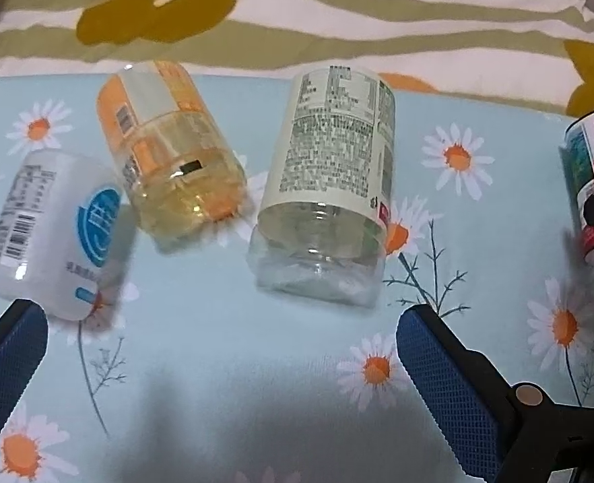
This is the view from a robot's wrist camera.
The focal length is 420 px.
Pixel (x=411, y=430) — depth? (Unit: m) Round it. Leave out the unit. 0.20
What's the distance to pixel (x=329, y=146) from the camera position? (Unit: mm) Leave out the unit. 180
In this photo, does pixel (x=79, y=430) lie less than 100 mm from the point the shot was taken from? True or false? False
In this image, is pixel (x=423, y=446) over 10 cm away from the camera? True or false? True
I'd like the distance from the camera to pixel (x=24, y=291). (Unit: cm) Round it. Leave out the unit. 16
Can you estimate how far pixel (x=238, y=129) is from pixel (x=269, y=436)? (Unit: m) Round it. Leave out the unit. 0.18
